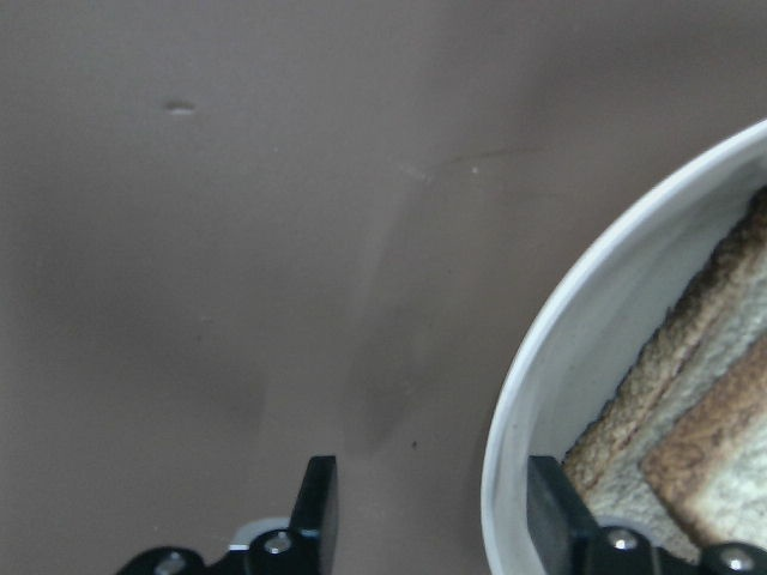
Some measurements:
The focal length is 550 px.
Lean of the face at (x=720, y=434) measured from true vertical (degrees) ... 75 degrees
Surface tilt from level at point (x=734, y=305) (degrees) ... 19 degrees
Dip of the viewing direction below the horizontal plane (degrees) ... 71 degrees
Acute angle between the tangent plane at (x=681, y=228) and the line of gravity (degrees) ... 87 degrees
